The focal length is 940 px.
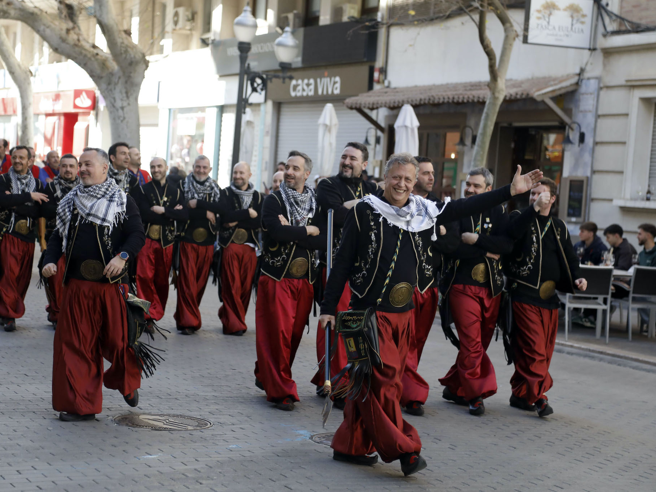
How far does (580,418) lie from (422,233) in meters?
2.87

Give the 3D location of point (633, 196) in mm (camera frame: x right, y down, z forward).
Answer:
(5310, -852, 16376)

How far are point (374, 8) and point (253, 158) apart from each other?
6.25 meters

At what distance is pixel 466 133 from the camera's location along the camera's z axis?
19584mm

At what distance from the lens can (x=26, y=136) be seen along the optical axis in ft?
95.7

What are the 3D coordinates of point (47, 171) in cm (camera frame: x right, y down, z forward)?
(-462, -123, 1538)

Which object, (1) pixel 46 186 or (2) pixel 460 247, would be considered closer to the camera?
(2) pixel 460 247

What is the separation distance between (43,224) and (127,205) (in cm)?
833

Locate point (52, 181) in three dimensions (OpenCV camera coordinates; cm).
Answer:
(-302, -70, 1018)

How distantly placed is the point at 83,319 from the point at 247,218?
428cm

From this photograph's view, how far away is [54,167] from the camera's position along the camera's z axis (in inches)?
625

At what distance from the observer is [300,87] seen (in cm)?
2465

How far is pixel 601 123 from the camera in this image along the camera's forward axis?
16837 millimetres

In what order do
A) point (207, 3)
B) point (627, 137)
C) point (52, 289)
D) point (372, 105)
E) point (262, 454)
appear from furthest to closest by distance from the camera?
point (207, 3) > point (372, 105) > point (627, 137) > point (52, 289) > point (262, 454)

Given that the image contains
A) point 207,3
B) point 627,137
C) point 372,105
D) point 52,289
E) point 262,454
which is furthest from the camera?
point 207,3

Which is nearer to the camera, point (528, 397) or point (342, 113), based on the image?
point (528, 397)

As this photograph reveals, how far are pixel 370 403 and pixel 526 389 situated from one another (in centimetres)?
255

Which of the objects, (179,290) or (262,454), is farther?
(179,290)

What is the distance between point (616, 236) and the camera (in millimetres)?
13197

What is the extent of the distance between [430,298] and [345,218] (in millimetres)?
1183

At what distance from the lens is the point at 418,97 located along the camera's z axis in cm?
1899

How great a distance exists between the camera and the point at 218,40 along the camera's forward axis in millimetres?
28509

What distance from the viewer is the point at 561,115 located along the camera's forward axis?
55.9 feet
